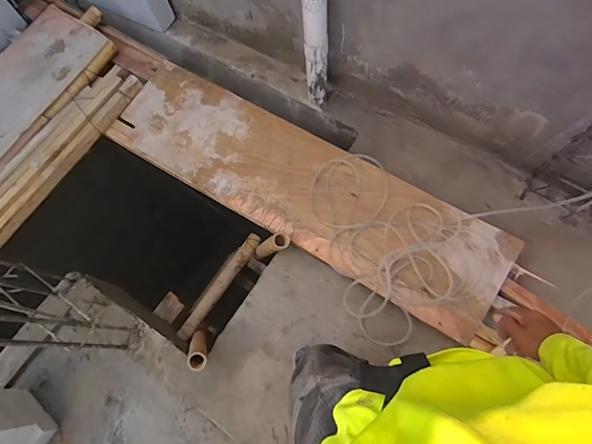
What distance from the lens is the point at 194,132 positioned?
1580mm

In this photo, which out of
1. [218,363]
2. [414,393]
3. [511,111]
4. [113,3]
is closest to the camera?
[414,393]

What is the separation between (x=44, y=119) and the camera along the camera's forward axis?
1.65 metres

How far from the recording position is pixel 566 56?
998 millimetres

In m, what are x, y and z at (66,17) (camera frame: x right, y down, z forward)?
(-0.987, -0.879, 1.739)

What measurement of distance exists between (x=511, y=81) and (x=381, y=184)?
485 mm

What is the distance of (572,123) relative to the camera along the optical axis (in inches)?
45.22

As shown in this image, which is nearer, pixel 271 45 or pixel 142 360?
pixel 142 360

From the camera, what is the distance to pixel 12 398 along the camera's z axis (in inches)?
51.22

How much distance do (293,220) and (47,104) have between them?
1145mm

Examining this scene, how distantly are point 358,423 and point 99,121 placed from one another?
1.59 metres

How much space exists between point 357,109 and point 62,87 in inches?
47.74

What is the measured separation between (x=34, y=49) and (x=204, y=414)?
5.363ft

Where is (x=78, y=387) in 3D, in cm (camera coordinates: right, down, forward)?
(-80.4, 61.3, 149.2)

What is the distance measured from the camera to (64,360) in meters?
1.50

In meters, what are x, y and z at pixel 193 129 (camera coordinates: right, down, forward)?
(-0.404, -0.364, 1.585)

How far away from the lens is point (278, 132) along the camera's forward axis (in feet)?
4.97

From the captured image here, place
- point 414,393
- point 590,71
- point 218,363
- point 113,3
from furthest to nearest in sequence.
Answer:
point 113,3
point 218,363
point 590,71
point 414,393

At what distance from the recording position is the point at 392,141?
1571 millimetres

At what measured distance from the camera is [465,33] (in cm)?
110.2

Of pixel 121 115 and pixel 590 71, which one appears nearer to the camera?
pixel 590 71

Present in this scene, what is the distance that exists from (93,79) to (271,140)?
85.9 cm

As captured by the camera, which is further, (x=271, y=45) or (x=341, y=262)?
(x=271, y=45)
